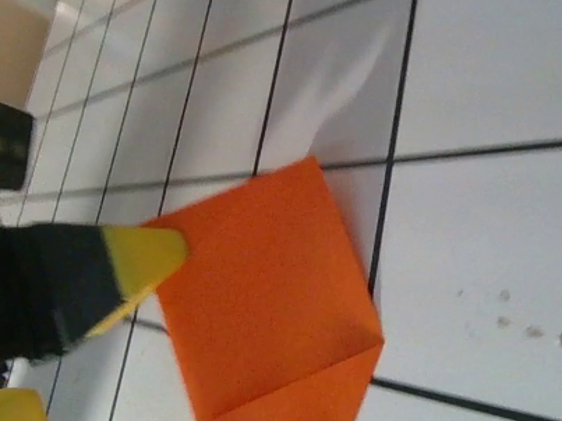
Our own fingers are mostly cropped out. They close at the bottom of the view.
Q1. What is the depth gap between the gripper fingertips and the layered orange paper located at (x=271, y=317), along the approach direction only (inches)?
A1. 5.4 inches

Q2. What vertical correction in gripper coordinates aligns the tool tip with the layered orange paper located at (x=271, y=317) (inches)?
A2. down 3.3 inches

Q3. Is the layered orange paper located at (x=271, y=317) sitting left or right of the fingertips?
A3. left

